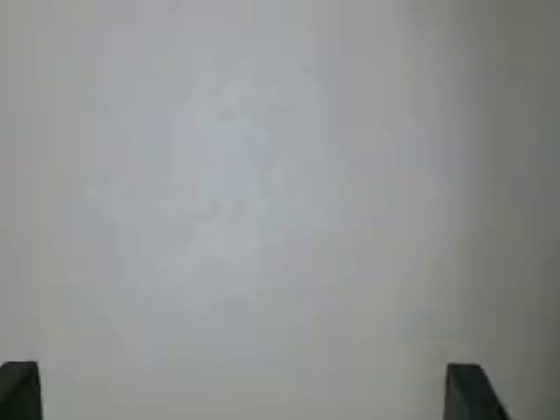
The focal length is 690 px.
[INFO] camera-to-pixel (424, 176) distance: 57 cm.
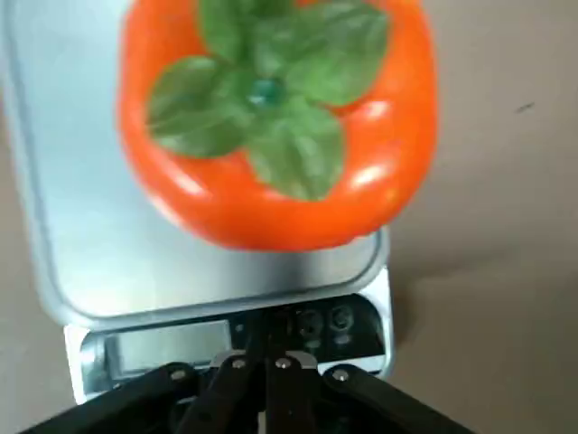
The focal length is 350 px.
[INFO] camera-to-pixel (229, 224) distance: 8 cm.
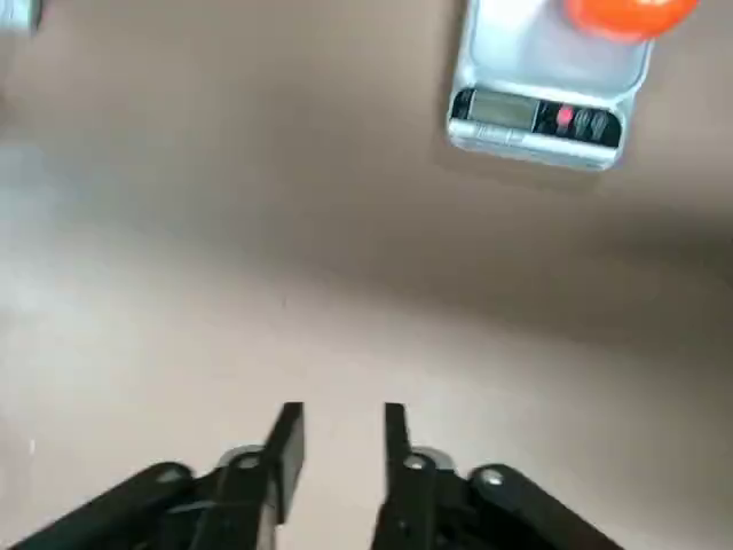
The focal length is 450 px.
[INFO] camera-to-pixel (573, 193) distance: 39 cm.
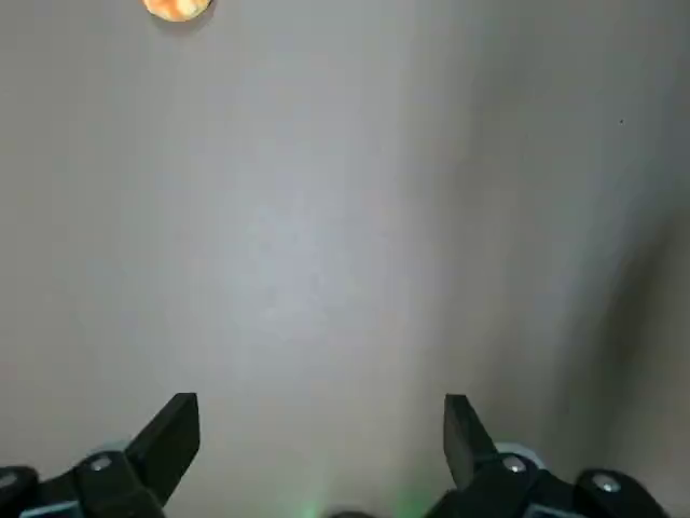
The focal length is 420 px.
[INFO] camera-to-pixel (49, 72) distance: 54 cm.
